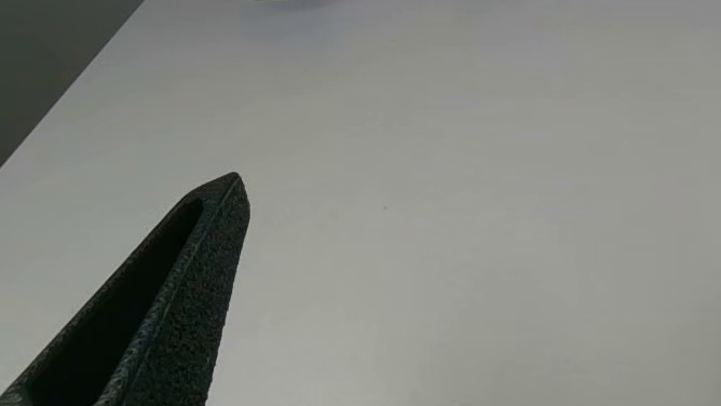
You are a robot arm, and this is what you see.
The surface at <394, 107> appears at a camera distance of 39.4 cm.
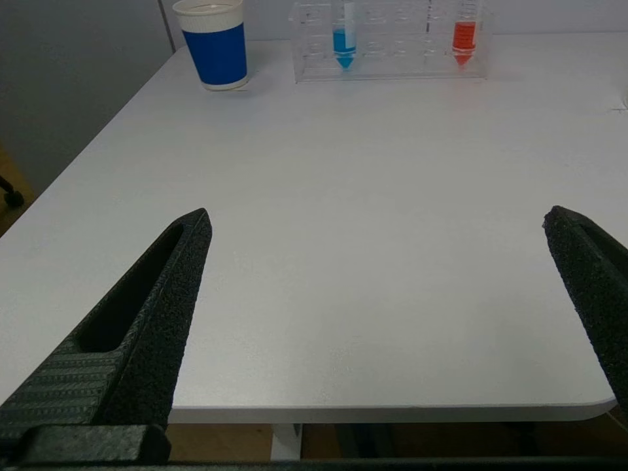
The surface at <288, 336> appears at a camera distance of 25.0 cm.
